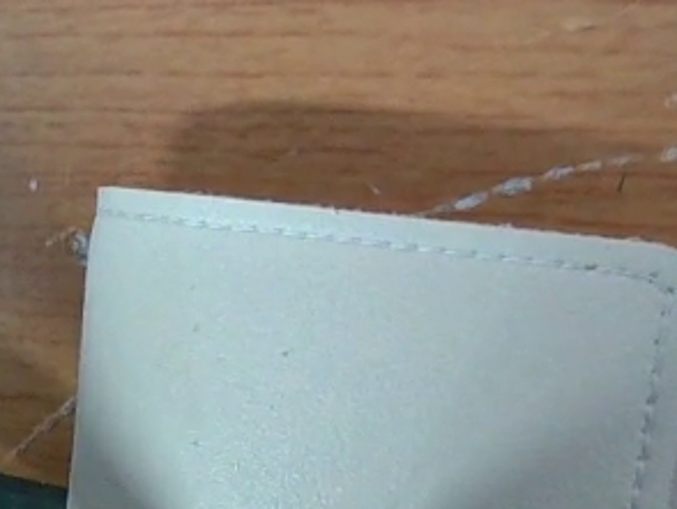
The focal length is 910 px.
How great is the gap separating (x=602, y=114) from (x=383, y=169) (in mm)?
28

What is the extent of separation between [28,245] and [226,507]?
59mm

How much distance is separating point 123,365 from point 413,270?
0.122ft

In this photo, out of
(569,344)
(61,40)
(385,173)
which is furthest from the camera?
(61,40)

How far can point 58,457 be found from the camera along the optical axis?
135mm

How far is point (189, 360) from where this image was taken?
4.06 inches

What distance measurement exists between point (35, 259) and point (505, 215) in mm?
71

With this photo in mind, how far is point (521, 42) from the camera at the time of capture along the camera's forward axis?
4.32 inches

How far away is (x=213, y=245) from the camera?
0.103 meters

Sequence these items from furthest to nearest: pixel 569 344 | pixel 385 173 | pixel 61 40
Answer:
pixel 61 40 > pixel 385 173 > pixel 569 344

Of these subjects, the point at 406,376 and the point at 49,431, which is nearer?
the point at 406,376

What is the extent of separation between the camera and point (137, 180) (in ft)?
0.430

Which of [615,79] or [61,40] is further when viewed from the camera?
[61,40]

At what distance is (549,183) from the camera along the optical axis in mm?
107

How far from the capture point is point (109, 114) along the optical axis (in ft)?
0.438

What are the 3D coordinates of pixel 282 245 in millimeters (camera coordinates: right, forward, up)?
(-6, 100, 1)

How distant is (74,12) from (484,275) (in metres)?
0.078

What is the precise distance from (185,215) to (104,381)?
2.2cm

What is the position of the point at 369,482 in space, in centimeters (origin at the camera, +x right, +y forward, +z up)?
(0.3, 9.5, -2.5)

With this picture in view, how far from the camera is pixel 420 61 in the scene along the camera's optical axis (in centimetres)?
11.5

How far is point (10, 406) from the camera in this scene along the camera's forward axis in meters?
0.139

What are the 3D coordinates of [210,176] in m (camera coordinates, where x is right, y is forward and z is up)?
(-0.017, 0.126, 0.010)
